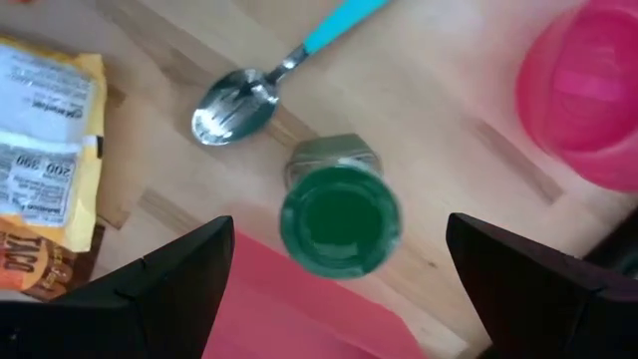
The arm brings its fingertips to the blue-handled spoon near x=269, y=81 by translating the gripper 41 millimeters left, 40 millimeters up and 120 millimeters forward.
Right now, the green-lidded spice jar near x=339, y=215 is 10 millimeters from the gripper tips.
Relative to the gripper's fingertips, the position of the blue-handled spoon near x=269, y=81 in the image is higher.
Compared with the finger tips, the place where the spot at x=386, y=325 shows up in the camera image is lower.
